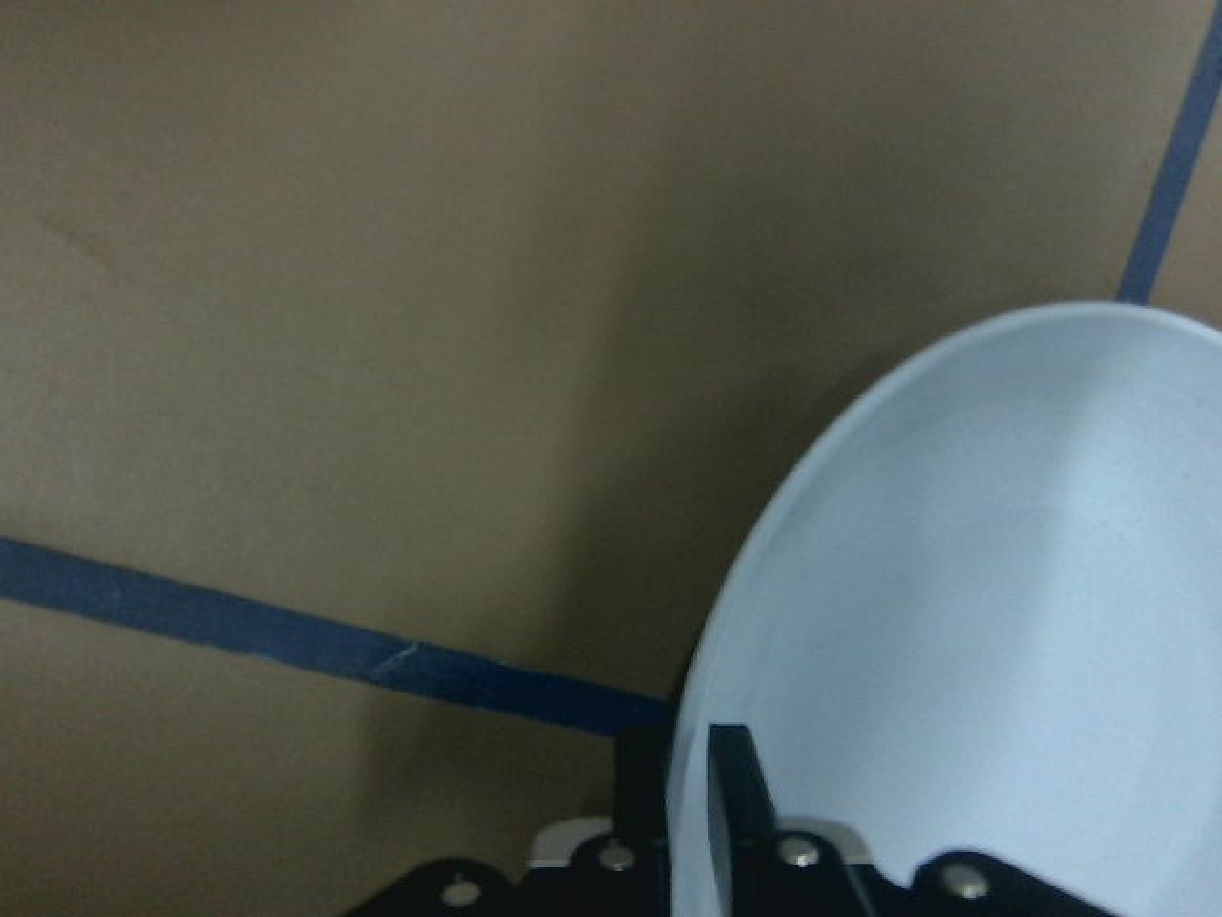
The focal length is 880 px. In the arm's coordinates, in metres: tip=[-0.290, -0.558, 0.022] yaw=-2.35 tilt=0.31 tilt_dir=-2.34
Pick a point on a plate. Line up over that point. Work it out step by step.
Plate: pixel (961, 640)
Spot straight below the gripper: (636, 723)
Gap right in the image: about 0.081 m
Gap up in the image: about 0.010 m
Image right, in the arm's axes = (cos(yaw), sin(yaw)) = (cos(-2.35), sin(-2.35)) = (-0.703, -0.711)
Image up, in the arm's axes = (-sin(yaw), cos(yaw)) = (0.711, -0.703)
Move = gap right * image right + gap up * image up = 0.081 * (-0.703, -0.711) + 0.010 * (0.711, -0.703) = (-0.050, -0.065) m
New position = tip + move = (-0.290, -0.558) + (-0.050, -0.065) = (-0.340, -0.623) m
Length of the move = sqrt((-0.050)^2 + (-0.065)^2) = 0.082 m
Lined up to begin with (within 0.02 m)? 0.082 >= 0.02, so no
